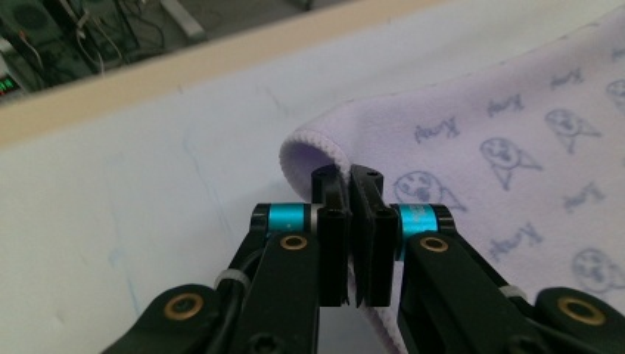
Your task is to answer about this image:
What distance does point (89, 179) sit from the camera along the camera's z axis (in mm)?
197

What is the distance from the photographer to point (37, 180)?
19.6 cm

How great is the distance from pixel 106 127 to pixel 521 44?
339 mm

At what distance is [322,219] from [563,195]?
167mm

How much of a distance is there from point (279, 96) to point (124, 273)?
15.1 centimetres

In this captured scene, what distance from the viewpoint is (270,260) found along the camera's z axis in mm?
66

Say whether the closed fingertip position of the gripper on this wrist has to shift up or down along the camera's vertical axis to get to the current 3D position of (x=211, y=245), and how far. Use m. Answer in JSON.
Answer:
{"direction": "down", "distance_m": 0.029}

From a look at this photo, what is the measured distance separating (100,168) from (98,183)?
0.011 metres

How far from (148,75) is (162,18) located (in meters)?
1.529

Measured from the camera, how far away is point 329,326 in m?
0.147

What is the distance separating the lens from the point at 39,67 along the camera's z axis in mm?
1140

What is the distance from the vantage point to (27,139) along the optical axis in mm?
217

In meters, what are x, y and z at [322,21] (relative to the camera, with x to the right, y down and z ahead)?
(0.009, -0.148, 0.303)

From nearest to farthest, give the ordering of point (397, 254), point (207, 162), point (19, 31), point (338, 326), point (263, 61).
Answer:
point (397, 254) → point (338, 326) → point (207, 162) → point (263, 61) → point (19, 31)

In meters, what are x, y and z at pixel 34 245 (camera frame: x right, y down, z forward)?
(-0.150, 0.037, 0.172)

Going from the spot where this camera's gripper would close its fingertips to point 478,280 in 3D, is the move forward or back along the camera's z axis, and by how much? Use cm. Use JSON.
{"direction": "back", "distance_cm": 5.4}

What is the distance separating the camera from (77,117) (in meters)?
0.229

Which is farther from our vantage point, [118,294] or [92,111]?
[92,111]

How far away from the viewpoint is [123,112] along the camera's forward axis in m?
0.230

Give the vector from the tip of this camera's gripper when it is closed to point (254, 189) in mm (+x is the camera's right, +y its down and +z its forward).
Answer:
(-44, 0, 77)

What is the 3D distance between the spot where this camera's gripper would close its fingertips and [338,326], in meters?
0.070

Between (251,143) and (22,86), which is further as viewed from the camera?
(22,86)

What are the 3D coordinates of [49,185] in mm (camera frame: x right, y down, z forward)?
(-161, 5, 194)

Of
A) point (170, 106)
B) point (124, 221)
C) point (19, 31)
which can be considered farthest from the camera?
point (19, 31)

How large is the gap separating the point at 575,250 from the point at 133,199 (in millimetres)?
240

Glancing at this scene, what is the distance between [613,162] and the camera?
0.191 meters

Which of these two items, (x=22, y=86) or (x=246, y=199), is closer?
(x=246, y=199)
